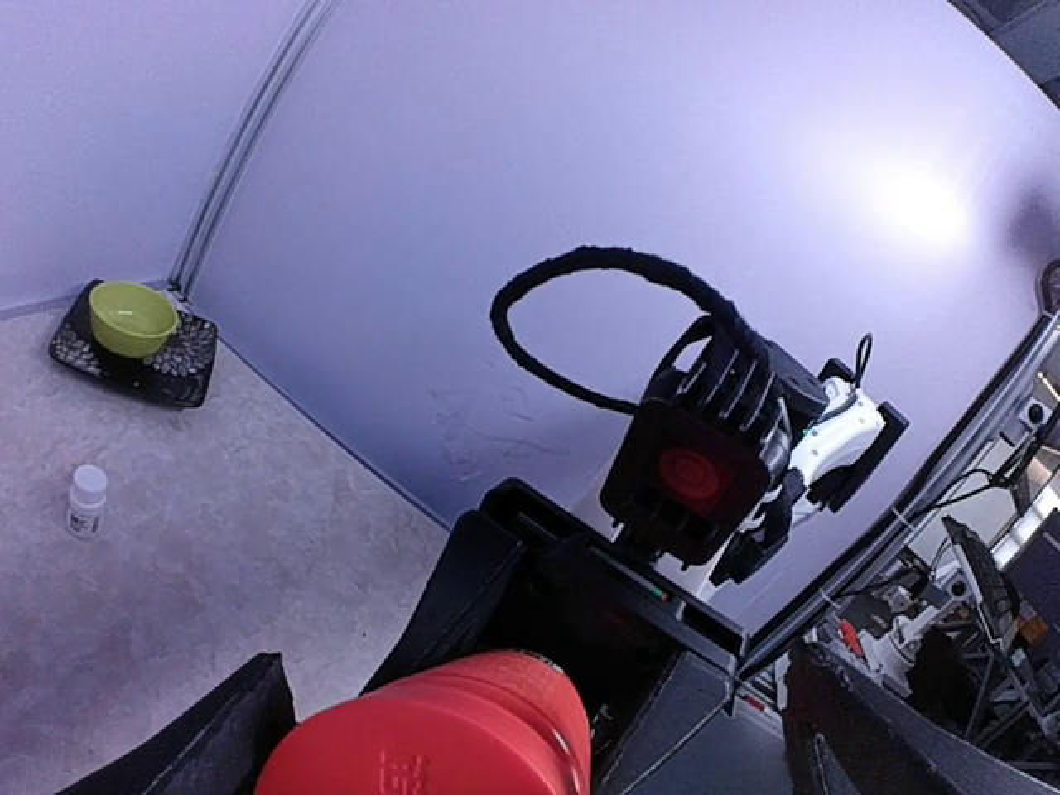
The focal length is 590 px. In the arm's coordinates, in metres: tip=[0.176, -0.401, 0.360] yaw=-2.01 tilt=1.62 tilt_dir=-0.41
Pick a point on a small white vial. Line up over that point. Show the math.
Small white vial: at (90, 479)
Where the gripper would land: (531, 695)
Gap right in the picture ≈ -0.223 m
Gap up in the picture ≈ 0.248 m
Picture right, in the arm's axes = (cos(yaw), sin(yaw)) = (cos(-2.01), sin(-2.01)) = (-0.425, -0.905)
Picture up, in the arm's axes = (-sin(yaw), cos(yaw)) = (0.905, -0.425)
Move = gap right * picture right + gap up * picture up = -0.223 * (-0.425, -0.905) + 0.248 * (0.905, -0.425) = (0.319, 0.096) m
Target = tip + move = (0.176, -0.401) + (0.319, 0.096) = (0.495, -0.305) m
Length of the move = sqrt(0.319^2 + 0.096^2) = 0.333 m
Lined up already (within 0.02 m)? 0.333 >= 0.02, so no
